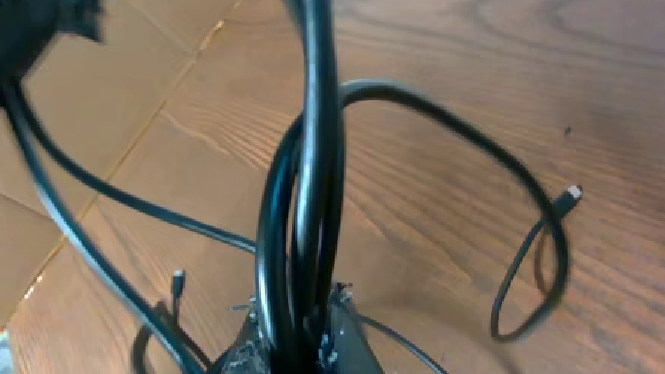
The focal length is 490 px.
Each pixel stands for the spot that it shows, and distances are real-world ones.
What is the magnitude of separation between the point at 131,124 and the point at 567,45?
687mm

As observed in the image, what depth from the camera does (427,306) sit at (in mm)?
366

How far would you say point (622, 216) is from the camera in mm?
322

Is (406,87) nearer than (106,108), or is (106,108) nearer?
(406,87)

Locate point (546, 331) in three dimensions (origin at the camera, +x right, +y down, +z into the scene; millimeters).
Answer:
(130, 89, 313)

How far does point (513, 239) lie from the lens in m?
0.355

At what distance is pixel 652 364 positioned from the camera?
277 millimetres

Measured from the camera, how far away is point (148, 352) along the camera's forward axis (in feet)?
1.720

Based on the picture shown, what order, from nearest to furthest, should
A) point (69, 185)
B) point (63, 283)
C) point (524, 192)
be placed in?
point (524, 192) → point (63, 283) → point (69, 185)

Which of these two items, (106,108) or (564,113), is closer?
(564,113)

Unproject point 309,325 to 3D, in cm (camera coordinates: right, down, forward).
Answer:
(-0.4, 2.4, 8.3)

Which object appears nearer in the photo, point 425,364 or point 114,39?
point 425,364

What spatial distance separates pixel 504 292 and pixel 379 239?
0.115 metres

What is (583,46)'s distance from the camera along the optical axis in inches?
15.75

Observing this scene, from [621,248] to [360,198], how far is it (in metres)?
0.209

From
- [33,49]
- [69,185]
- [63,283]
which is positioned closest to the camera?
[33,49]

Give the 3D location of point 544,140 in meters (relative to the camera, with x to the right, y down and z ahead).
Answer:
(0.158, -0.035, 0.378)

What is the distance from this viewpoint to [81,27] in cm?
14.1

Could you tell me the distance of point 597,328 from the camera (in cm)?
29.9

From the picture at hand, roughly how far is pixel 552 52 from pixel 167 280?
46.8 cm

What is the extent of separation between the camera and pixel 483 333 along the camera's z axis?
334 millimetres

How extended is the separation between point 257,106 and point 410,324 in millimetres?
387

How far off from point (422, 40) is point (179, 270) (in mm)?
379
